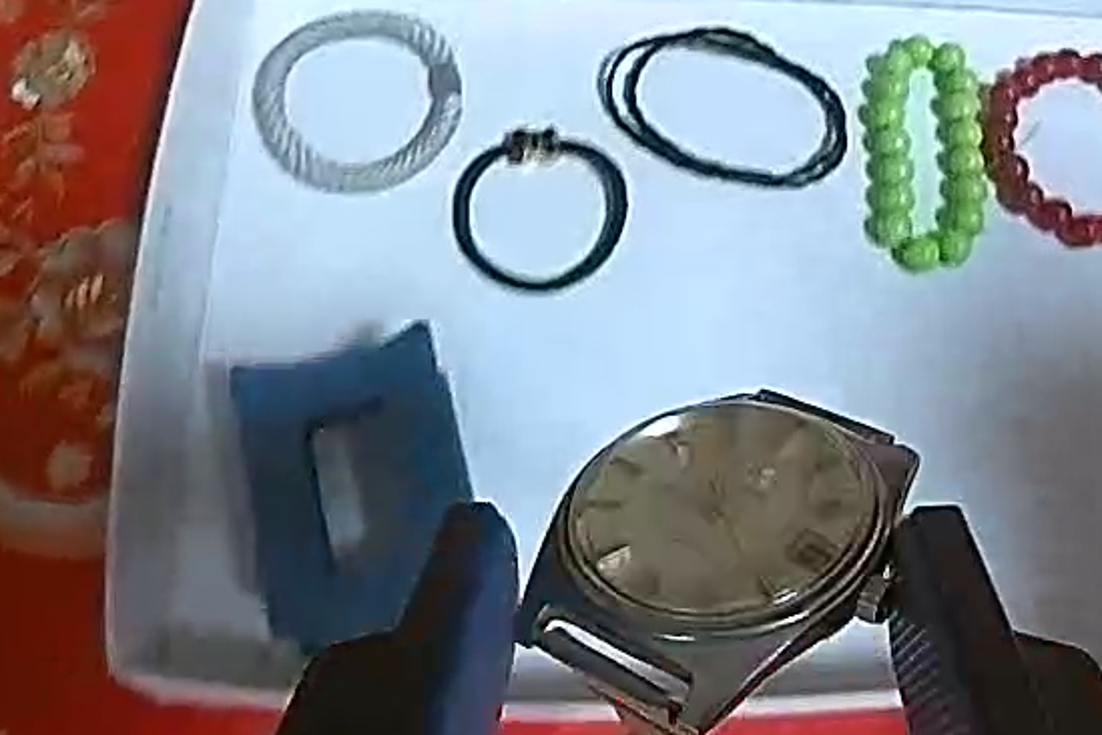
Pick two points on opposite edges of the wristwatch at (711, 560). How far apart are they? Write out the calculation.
Physical size ≈ 3.8 cm
Edge pixels: (602, 696), (832, 412)
Size in pixels = √((832 - 602)² + (696 - 412)²) = 365 px
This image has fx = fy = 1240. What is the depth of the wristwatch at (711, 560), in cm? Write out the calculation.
Distance = focal length · physical size / size in pixels = 1240 · 3.8 / 365 = 12.9 cm
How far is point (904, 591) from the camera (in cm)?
11.2
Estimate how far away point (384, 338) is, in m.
0.30
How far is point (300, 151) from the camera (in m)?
0.32
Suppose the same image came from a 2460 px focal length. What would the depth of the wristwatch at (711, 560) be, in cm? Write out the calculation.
Distance = focal length · physical size / size in pixels = 2460 · 3.8 / 365 = 25.6 cm
